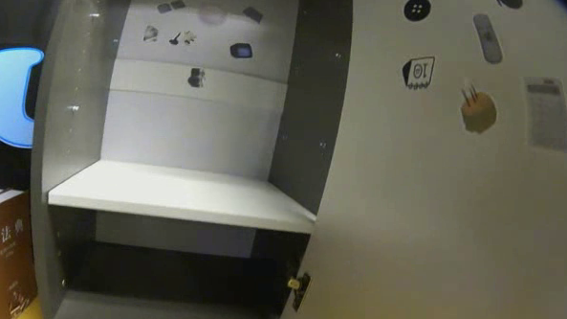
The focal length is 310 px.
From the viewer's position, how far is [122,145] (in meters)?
0.545

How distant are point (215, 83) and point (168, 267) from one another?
416mm

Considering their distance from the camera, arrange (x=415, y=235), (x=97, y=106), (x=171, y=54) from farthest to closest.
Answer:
(x=171, y=54) > (x=97, y=106) > (x=415, y=235)

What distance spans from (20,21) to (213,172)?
26.34 inches

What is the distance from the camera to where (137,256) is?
1.662 feet

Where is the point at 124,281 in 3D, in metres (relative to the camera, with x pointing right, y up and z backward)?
(-0.254, -0.222, -0.411)

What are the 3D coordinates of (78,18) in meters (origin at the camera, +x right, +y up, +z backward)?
(-0.225, 0.219, -0.284)

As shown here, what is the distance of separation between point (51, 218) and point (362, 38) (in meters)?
0.470

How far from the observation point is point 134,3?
51.6cm

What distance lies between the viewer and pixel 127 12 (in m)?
0.514

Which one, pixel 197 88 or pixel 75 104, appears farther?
pixel 197 88

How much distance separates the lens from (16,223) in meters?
0.368

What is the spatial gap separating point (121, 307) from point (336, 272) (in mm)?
307

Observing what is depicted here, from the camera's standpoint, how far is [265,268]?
526mm

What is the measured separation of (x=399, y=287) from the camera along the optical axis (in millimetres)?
234

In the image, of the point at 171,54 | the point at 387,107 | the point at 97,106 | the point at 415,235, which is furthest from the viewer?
the point at 171,54

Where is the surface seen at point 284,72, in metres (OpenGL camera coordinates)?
(0.012, 0.211, -0.636)

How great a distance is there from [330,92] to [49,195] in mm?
408

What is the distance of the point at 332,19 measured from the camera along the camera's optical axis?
46.7cm

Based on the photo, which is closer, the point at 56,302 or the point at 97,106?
the point at 56,302

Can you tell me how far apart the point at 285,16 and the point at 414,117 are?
48.4 centimetres

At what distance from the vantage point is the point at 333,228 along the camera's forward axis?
0.355 metres

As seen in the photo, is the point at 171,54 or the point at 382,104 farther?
the point at 171,54
